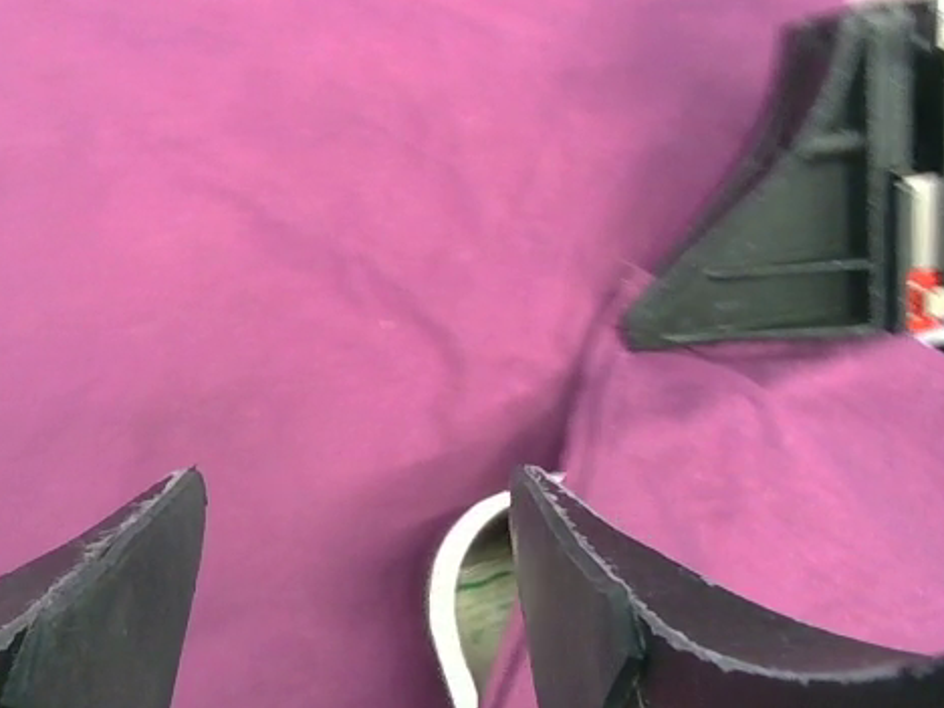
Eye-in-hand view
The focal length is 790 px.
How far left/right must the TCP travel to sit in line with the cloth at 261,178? 37 mm left
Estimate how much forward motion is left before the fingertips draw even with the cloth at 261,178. ~135 mm
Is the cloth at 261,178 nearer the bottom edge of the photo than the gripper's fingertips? no
